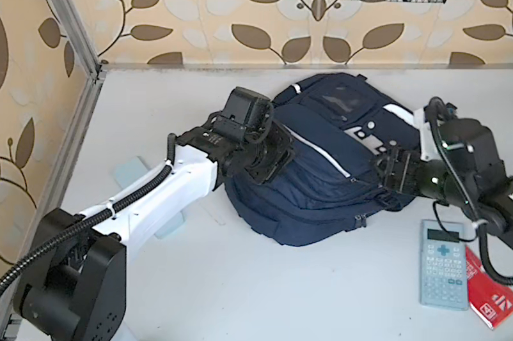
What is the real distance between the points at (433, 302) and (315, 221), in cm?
25.4
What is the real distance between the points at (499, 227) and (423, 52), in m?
0.75
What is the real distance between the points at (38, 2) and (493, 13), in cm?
105.9
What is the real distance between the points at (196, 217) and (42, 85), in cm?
46.5
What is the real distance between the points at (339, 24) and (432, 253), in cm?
57.7
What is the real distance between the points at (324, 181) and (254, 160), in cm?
15.6
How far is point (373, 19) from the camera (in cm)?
115.4
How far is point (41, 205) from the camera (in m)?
1.04
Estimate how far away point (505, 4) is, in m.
1.12
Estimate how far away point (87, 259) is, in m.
0.49
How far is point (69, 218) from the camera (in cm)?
47.3
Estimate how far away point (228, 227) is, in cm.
94.2
